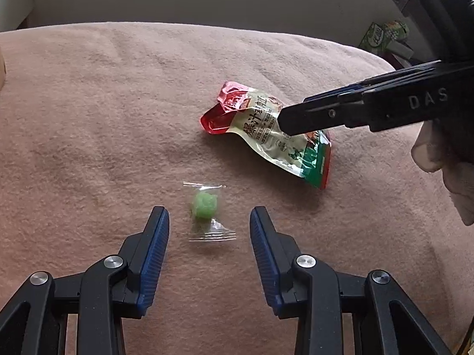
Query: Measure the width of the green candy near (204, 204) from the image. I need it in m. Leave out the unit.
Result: 0.014
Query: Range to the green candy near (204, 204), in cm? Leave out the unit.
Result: 13.5
